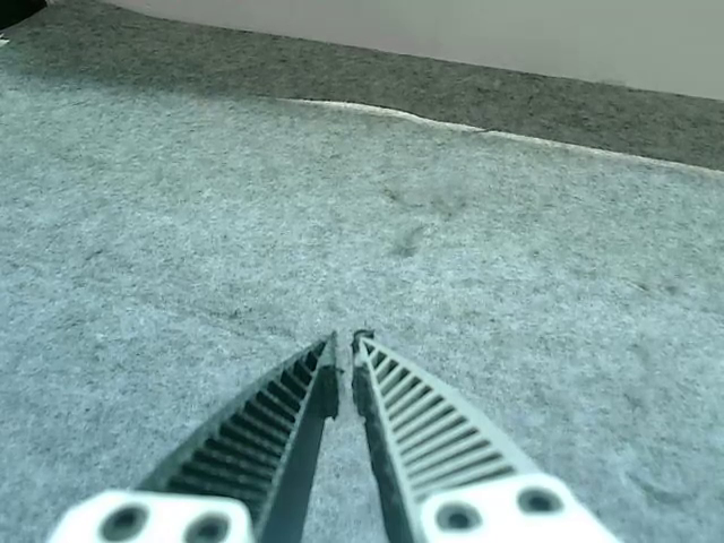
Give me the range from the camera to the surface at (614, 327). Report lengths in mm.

235 mm

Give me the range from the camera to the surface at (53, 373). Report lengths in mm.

219 mm

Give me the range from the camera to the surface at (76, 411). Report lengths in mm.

207 mm

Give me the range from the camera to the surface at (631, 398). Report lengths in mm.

211 mm

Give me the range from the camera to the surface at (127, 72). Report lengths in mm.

402 mm

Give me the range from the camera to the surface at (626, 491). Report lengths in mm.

186 mm

